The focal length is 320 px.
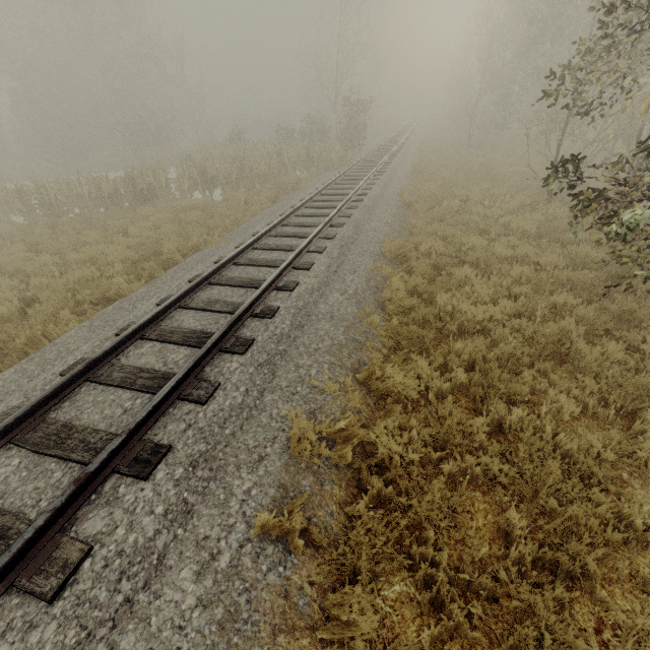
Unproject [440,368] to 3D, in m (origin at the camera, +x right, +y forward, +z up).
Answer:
(1.92, 5.42, -0.72)

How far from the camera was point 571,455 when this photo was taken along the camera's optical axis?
12.4ft

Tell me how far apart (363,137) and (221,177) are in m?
14.1

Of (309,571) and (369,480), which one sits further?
(369,480)

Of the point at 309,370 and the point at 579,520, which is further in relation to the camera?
the point at 309,370

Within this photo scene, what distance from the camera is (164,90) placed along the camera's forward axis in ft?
107

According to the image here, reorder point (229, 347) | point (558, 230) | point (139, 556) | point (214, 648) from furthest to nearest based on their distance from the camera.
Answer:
point (558, 230), point (229, 347), point (139, 556), point (214, 648)

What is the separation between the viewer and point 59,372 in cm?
491

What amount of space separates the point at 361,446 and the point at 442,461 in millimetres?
1019

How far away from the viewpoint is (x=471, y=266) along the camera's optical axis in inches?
310

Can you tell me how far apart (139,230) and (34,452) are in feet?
31.7

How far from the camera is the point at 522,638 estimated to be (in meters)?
2.40

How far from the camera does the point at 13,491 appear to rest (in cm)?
335

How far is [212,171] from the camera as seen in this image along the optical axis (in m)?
17.4

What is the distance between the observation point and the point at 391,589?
9.91 ft

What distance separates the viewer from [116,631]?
2480 mm

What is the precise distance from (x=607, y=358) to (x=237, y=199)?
1432 cm

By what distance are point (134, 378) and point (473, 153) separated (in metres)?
24.8

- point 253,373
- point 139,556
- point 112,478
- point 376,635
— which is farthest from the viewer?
point 253,373

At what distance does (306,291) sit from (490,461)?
4.34 meters

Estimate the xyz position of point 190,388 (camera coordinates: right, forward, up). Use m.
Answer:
(-1.80, 4.35, -0.85)

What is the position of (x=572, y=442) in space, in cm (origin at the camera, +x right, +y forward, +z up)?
(283, 372, -134)

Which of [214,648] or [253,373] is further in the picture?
[253,373]
